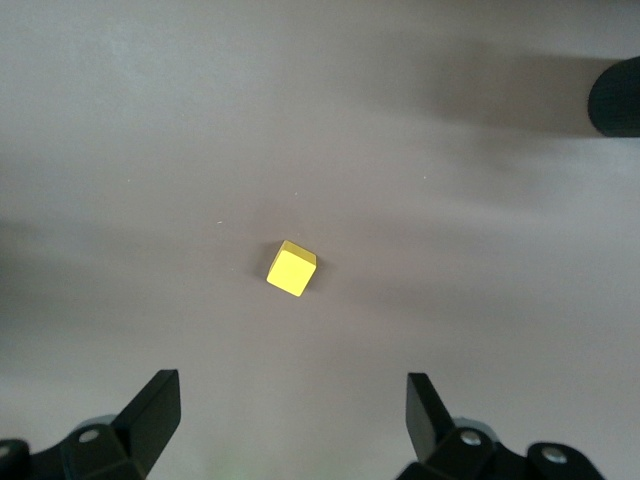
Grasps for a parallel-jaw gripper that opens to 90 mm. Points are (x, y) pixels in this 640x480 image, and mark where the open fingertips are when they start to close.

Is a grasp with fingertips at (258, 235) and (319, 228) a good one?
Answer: No

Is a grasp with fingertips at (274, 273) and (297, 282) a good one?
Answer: No

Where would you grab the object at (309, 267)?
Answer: [[269, 254], [315, 276]]

